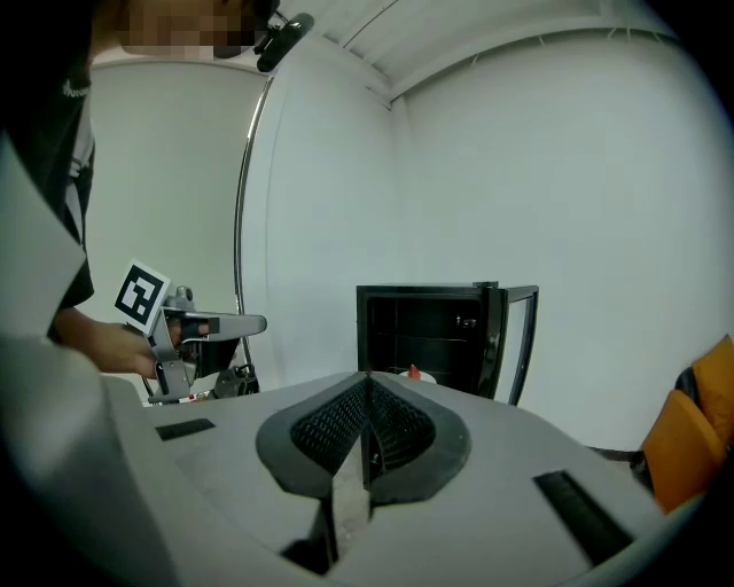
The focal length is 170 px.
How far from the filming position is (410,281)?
124.3 centimetres

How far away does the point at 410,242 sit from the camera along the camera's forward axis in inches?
47.79

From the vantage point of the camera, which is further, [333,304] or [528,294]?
[333,304]

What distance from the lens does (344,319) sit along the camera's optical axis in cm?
94.6

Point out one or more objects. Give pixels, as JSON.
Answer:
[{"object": "fridge", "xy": [442, 327]}, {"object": "plate", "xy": [419, 375]}]

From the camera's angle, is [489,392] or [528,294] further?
[528,294]

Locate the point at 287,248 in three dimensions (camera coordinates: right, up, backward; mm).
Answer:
(-363, 189, -734)

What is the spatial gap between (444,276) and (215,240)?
1335 millimetres

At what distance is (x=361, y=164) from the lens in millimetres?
991

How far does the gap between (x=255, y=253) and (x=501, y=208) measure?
128.0 centimetres

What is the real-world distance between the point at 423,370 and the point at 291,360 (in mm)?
604

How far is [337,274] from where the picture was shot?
2.994 ft

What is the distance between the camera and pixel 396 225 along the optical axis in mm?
1207

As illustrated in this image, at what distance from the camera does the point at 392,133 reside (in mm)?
1193

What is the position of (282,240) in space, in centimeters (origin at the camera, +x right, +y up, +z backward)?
(-38.0, 22.3, -71.8)

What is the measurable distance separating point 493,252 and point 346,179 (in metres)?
0.959

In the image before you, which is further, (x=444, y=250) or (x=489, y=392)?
(x=444, y=250)

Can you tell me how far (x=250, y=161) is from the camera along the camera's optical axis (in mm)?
583
